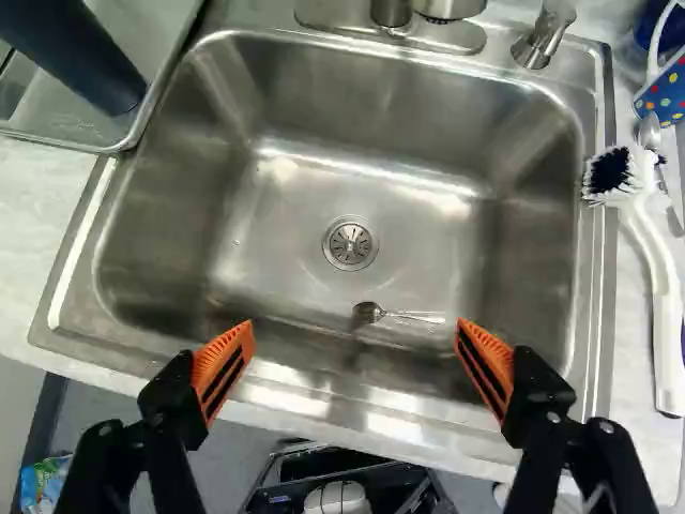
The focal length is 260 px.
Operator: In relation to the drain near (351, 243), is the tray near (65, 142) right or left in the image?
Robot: left
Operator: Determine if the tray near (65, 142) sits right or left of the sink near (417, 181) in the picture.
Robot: left
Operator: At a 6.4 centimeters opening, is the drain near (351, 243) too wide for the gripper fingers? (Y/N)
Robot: Y
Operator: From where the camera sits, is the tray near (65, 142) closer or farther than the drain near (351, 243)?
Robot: closer
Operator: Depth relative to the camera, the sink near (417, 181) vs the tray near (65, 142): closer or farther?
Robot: farther
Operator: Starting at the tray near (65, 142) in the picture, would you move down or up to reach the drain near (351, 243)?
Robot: down
